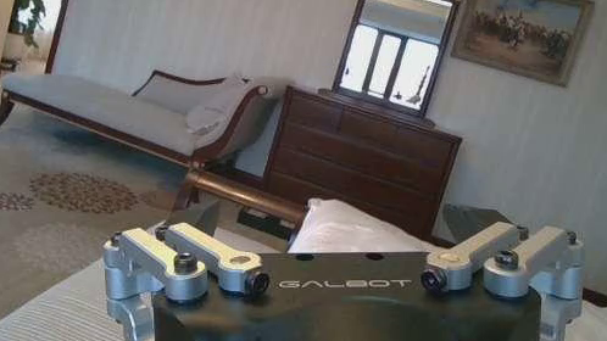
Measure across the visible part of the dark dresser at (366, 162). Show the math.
Actual size ≈ 112.8 cm
Endpoints: (276, 138), (445, 183)
Size in pixels = √((445 − 276)² + (183 − 138)²) = 175 px
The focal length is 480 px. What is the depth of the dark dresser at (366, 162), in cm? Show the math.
Depth = focal length × actual size / size in pixels = 480 × 112.8 / 175 = 309.4 cm
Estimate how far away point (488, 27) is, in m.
3.383
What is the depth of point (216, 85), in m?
3.639
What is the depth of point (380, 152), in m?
3.096
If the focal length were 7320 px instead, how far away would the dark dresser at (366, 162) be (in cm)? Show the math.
Depth = focal length × actual size / size in pixels = 7320 × 112.8 / 175 = 4718.3 cm
